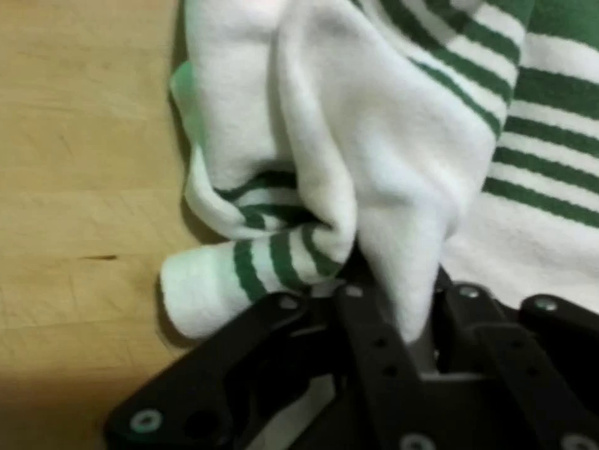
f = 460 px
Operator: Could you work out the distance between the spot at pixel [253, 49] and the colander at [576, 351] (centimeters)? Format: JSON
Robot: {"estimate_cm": null}
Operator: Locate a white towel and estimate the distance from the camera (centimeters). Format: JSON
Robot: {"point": [395, 118], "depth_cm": 13.9}
